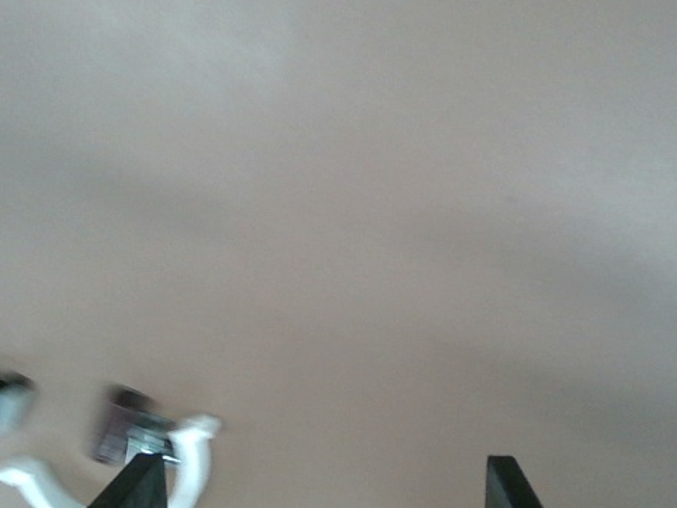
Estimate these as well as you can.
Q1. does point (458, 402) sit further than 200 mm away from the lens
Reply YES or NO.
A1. YES

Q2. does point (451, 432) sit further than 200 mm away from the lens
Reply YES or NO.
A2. YES

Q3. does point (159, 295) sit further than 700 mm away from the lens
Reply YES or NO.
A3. NO

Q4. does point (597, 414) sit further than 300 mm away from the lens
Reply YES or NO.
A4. YES

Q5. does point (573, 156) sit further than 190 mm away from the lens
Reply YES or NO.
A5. YES

